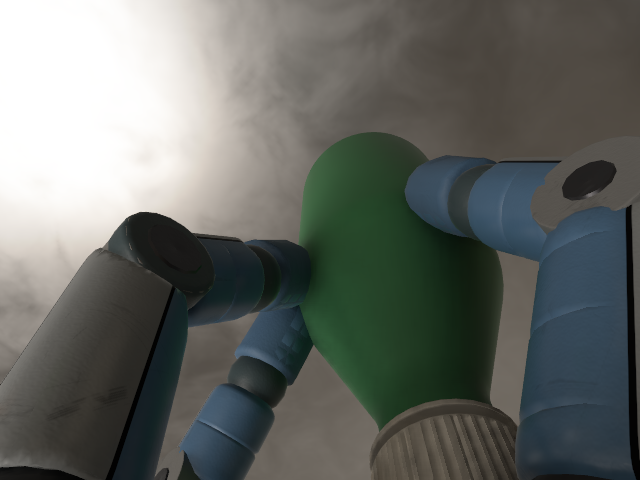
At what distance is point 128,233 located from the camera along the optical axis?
0.274ft

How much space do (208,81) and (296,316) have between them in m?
0.237

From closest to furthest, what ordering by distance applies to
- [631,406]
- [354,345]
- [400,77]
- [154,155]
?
[631,406] < [354,345] < [400,77] < [154,155]

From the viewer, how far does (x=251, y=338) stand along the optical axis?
14.3cm

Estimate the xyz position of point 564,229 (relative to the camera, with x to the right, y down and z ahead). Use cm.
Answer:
(3.8, -0.2, 7.2)

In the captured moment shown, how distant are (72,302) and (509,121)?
0.338 meters

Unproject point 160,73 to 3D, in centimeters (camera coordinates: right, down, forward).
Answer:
(-11.3, -11.8, 32.3)

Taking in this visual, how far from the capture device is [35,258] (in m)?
0.389

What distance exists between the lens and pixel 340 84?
327 millimetres

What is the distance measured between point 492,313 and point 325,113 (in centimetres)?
24.5

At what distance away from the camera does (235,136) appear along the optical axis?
343 mm

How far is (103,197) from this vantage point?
0.364m

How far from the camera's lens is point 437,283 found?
0.116 meters

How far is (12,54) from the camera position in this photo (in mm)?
317

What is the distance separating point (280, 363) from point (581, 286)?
96 millimetres

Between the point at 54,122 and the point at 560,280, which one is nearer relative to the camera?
the point at 560,280

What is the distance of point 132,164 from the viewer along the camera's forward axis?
352 mm

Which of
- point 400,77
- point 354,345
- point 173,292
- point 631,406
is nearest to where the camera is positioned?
point 631,406

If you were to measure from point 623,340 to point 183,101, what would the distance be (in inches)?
12.95

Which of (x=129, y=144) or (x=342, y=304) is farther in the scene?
(x=129, y=144)

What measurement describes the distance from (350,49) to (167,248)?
27.0 centimetres

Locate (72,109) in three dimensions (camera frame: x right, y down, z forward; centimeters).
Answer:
(-18.2, -9.6, 33.3)
